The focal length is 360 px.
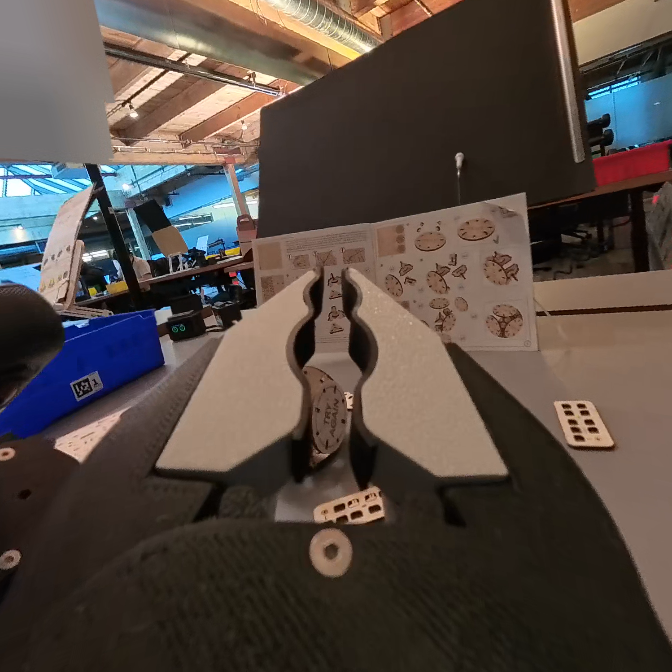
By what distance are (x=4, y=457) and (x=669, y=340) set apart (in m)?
0.479

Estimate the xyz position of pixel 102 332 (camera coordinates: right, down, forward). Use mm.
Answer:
(-359, -9, 555)

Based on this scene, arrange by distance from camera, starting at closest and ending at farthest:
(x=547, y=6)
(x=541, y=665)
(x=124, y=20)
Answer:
(x=541, y=665), (x=547, y=6), (x=124, y=20)

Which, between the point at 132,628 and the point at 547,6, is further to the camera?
the point at 547,6

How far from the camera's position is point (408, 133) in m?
0.463

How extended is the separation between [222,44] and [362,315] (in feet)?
13.051

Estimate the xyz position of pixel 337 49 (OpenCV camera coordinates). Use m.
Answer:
(0.020, -3.362, 3.905)

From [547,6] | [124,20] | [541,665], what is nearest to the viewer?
[541,665]

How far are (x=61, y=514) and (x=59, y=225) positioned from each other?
1670mm

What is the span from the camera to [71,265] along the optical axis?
1151 mm

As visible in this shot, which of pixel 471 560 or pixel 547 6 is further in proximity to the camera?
pixel 547 6

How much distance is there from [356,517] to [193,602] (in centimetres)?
20.3

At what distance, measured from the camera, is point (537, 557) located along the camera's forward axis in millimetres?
57

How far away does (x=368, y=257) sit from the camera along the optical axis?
1.525ft

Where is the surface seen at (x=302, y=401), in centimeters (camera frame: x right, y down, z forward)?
(-0.7, 1.3, 7.9)

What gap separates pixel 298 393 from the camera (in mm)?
81

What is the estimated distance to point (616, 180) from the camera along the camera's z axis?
1348 mm

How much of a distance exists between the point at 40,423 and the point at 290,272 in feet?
1.282

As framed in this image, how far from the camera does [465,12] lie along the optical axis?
1.384 ft

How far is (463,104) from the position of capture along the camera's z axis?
0.426 metres

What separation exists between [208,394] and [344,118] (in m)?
0.553

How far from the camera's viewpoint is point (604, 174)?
1.352 metres
